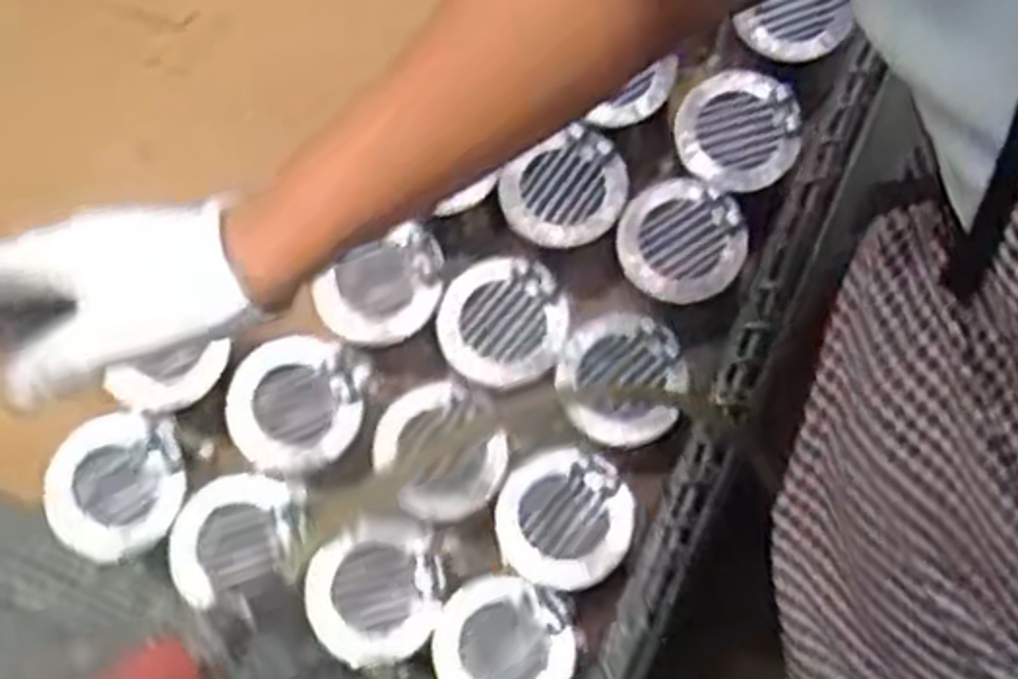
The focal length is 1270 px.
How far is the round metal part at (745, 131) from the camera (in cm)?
90.6
